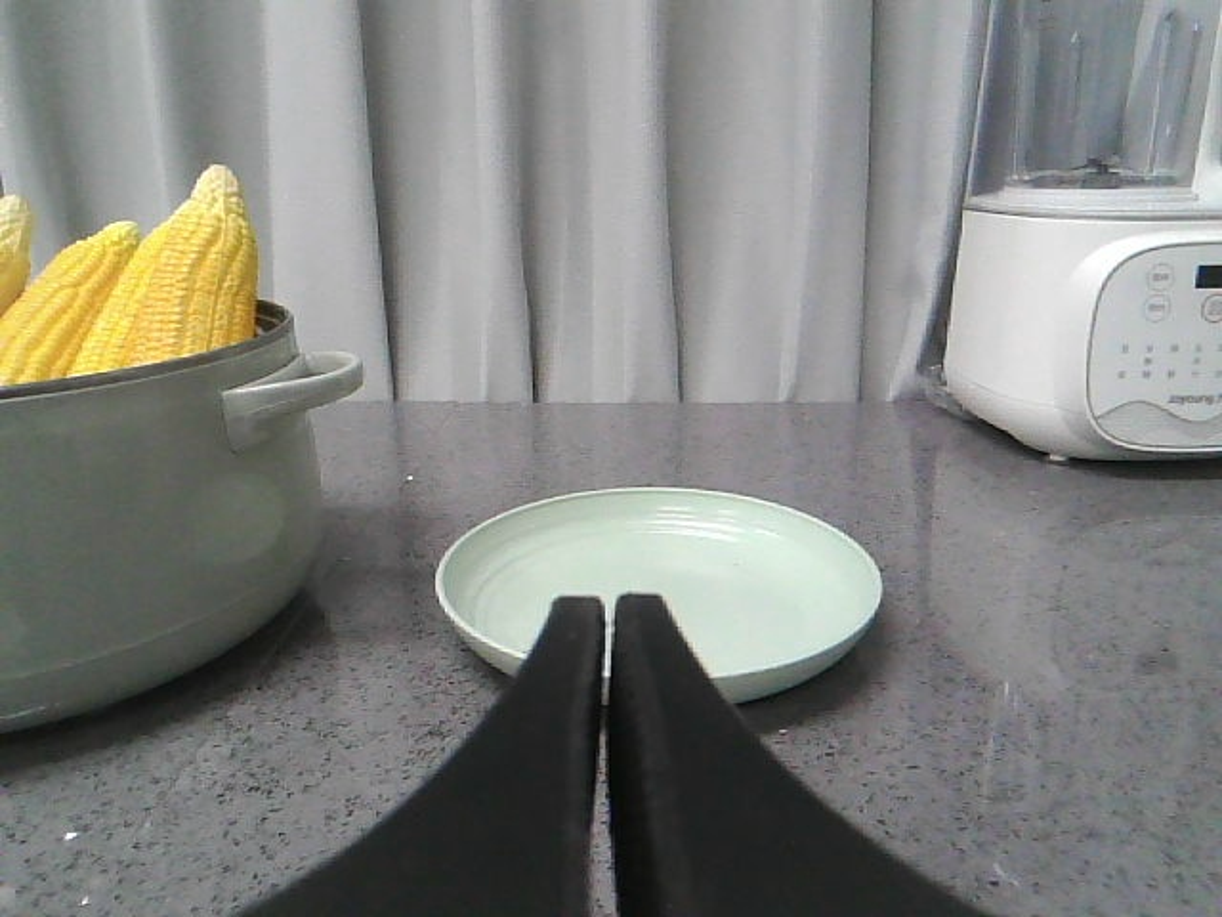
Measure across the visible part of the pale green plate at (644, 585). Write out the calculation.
Real size ≈ 19.2 cm
Opposite edges: (442, 560), (872, 615)
Size in the image = √((872 − 442)² + (615 − 560)²) = 434 px
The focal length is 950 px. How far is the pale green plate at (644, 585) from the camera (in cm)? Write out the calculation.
Depth = focal length × real size ÷ size in the image = 950 × 19.2 ÷ 434 = 42.0 cm
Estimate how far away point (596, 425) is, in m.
0.752
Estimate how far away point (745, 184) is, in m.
0.780
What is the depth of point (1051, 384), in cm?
61.6
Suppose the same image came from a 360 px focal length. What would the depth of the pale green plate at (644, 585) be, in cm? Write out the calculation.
Depth = focal length × real size ÷ size in the image = 360 × 19.2 ÷ 434 = 15.9 cm
